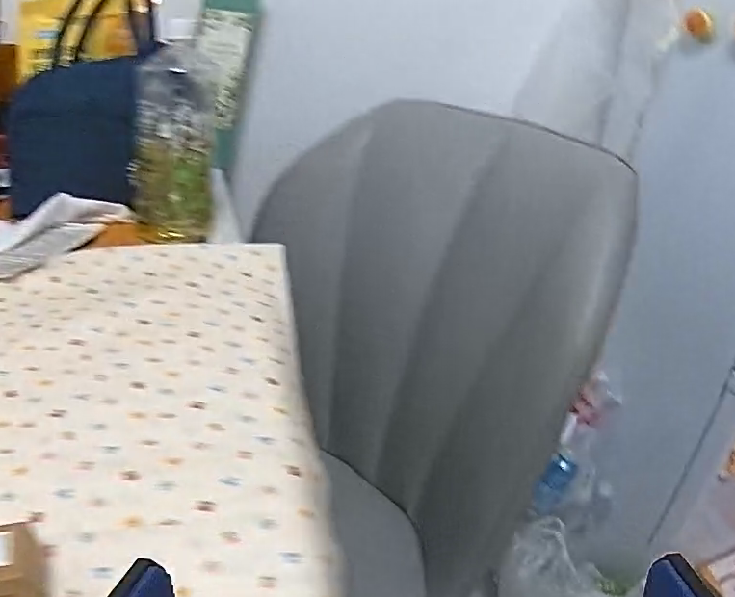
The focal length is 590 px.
<question>Camera distance of the spot at column 507, row 444 (inches)? Return JSON.</question>
<answer>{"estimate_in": 19.9}</answer>
<question>Which one is closer to the lens, the spot at column 223, row 440 or the spot at column 537, row 100, in this image? Return JSON.</question>
<answer>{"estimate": "spot at column 223, row 440"}</answer>
<question>I'd like the distance from the camera to the spot at column 590, row 240. I need it in inches. Return JSON.</question>
<answer>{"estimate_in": 19.6}</answer>
<question>Need depth of the spot at column 553, row 60 from the camera. I need it in inches. Return JSON.</question>
<answer>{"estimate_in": 41.2}</answer>
<question>What's farther from the viewpoint: the spot at column 230, row 539 or the spot at column 500, row 151? Return JSON.</question>
<answer>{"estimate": "spot at column 500, row 151"}</answer>
